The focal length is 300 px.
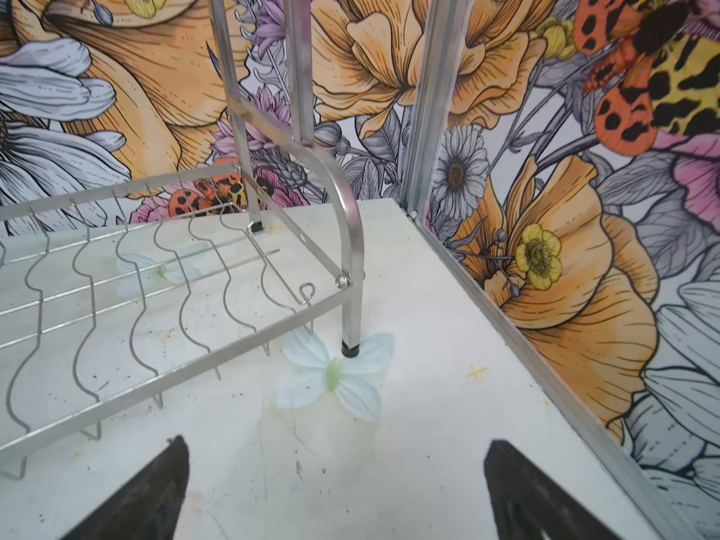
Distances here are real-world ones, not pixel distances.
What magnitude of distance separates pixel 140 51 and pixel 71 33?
0.06 m

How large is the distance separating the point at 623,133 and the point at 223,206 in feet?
1.51

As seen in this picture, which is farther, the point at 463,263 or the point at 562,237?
the point at 463,263

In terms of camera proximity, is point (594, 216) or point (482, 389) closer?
point (482, 389)

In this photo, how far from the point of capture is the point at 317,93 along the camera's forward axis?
416mm

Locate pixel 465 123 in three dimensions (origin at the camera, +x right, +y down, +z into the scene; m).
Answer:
(0.136, -0.178, 0.418)

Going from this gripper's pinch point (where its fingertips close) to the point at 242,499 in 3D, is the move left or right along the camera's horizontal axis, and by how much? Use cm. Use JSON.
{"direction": "left", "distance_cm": 6.7}

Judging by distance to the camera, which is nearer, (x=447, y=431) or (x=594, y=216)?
(x=447, y=431)

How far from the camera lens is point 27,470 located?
0.583 ft

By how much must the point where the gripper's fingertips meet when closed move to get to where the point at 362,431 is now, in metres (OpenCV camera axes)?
(0.009, 0.057, 0.128)

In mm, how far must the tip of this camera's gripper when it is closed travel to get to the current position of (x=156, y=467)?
49

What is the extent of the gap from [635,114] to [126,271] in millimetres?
493

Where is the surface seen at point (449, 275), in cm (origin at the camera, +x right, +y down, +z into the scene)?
(10.4, 0.7, 36.6)

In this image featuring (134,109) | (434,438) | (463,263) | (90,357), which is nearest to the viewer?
(434,438)

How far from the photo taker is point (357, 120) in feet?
1.49

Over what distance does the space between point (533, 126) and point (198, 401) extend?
0.39m

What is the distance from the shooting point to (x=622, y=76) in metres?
0.25

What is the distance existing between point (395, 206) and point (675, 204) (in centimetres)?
31.1

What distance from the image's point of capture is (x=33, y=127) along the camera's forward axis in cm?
32.7

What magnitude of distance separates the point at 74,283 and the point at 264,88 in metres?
0.31

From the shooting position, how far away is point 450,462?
0.686 ft

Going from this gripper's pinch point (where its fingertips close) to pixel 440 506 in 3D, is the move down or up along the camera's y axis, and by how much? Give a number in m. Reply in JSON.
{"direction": "down", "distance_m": 0.085}

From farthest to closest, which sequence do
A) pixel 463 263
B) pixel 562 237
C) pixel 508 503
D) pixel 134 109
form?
pixel 463 263 > pixel 134 109 > pixel 562 237 > pixel 508 503

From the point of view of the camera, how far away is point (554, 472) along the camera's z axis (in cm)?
21.1

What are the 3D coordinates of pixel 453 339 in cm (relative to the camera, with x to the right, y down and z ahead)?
(8.8, 6.3, 29.3)

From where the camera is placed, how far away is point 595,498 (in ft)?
0.66

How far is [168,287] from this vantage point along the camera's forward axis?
31.7 cm
